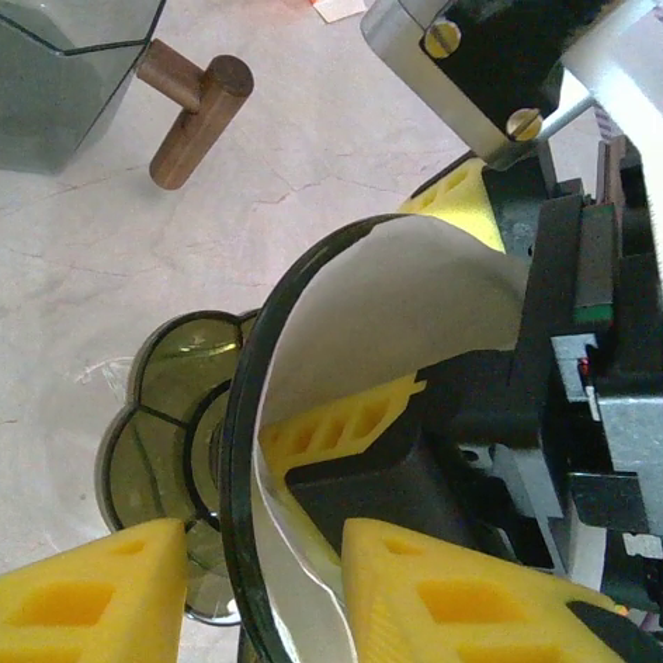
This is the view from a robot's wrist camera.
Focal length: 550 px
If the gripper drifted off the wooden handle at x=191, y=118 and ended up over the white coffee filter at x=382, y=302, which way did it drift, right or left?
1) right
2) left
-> 1)
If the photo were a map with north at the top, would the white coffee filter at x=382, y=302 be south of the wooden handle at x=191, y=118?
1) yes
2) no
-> 1)
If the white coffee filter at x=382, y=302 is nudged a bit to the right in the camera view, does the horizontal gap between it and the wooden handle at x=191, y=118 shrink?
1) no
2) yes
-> 1)
